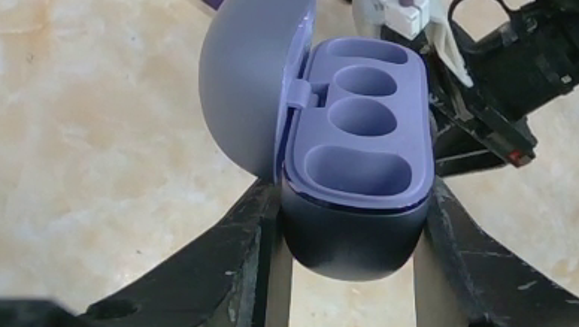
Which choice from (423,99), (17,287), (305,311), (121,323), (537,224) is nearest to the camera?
(121,323)

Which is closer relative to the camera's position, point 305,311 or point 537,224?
point 305,311

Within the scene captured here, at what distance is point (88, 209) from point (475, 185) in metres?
0.302

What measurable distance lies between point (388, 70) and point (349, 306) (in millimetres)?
308

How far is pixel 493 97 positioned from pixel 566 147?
0.265 m

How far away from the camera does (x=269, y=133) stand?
0.121 m

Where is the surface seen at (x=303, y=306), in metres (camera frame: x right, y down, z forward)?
(0.010, 0.087, 0.406)

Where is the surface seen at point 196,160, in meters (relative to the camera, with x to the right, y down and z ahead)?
(-0.057, -0.003, 0.411)

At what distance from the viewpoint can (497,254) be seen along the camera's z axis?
9.4cm

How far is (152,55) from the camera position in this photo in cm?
42.6

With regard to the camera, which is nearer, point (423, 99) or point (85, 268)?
point (423, 99)

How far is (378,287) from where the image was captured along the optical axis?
17.16 inches

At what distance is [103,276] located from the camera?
35.8 centimetres

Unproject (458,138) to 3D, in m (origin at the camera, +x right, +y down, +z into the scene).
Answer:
(0.112, -0.017, 0.418)

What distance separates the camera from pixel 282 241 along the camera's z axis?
119mm

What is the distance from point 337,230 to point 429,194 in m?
0.017

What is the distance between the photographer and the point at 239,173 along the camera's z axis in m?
0.422

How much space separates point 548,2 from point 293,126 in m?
0.266

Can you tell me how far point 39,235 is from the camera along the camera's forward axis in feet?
1.153

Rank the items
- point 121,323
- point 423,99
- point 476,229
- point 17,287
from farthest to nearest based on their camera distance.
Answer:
point 17,287, point 423,99, point 476,229, point 121,323

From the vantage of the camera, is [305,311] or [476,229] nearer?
[476,229]

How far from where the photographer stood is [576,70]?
36.2 cm

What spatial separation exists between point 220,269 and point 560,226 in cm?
52.1
